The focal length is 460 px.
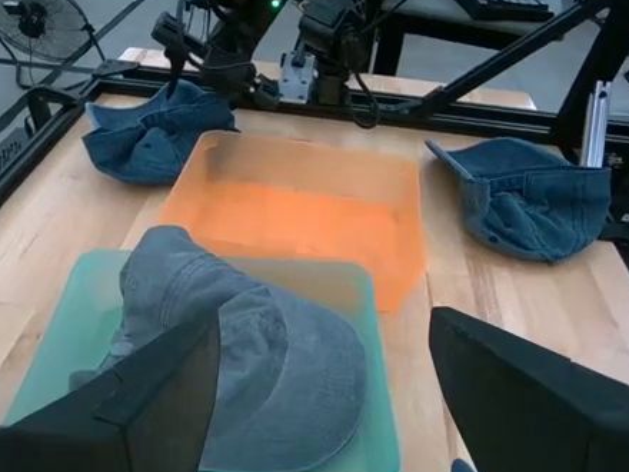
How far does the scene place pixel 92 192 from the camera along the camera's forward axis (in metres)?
0.546

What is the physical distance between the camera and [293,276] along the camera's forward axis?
1.332 feet

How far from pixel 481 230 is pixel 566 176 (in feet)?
0.474

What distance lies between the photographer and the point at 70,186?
548 mm

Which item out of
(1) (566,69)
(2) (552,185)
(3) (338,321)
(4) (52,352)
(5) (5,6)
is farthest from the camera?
(1) (566,69)

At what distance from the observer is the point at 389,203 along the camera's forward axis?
1.902 ft

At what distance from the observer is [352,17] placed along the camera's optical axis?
2.104ft

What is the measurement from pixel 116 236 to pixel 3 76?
2.739 m

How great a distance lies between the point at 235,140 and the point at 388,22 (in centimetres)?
63.4

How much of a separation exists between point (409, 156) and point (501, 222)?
0.170m

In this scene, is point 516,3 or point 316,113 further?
point 516,3

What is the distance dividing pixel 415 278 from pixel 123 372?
388 millimetres

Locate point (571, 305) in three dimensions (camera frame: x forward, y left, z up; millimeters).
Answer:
(499, -265, -72)

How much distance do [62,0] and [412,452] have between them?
2.677m

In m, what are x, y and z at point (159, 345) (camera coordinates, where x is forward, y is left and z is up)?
(0.083, 0.029, -0.020)

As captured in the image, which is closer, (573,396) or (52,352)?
(573,396)

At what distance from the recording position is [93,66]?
260.3 centimetres

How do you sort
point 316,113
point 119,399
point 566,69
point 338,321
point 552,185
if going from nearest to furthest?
point 119,399, point 338,321, point 552,185, point 316,113, point 566,69

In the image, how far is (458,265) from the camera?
0.526m

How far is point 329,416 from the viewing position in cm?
32.8

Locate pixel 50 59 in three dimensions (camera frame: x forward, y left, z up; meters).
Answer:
(2.483, 1.484, 0.995)

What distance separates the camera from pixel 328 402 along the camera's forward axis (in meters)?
0.329

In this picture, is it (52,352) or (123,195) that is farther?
(123,195)
